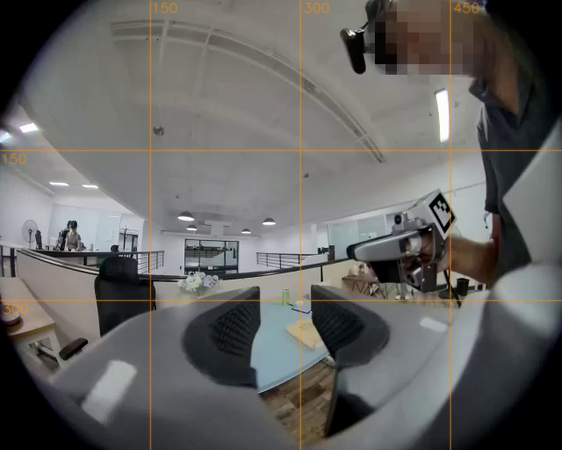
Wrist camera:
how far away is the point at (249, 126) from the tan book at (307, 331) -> ~3.10 m
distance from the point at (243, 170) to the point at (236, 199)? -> It comes to 1.81 m.
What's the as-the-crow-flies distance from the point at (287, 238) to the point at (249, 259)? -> About 2.27 m apart.
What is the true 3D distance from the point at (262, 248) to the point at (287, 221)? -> Close to 2.19 m.
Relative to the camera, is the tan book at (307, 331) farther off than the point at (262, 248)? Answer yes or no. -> No
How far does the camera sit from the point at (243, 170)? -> Approximately 3.58 m.
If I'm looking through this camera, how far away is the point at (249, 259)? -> It's 6.51 m away.
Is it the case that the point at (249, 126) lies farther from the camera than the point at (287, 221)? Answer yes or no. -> No
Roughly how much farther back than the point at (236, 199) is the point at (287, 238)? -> 0.94 m.
